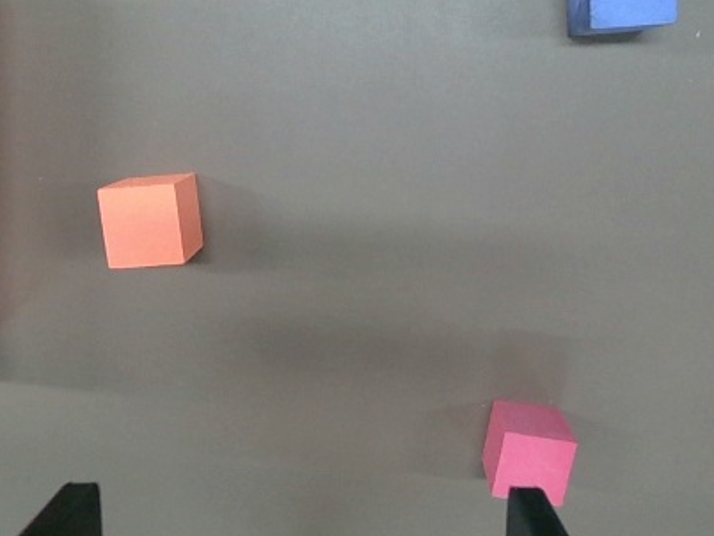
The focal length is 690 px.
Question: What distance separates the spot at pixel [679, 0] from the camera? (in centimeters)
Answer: Roughly 51.7 centimeters.

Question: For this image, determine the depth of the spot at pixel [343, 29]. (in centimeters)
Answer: Roughly 53.0 centimeters.

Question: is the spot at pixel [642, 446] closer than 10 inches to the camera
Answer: Nope.

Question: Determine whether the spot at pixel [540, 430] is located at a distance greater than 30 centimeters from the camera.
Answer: Yep.

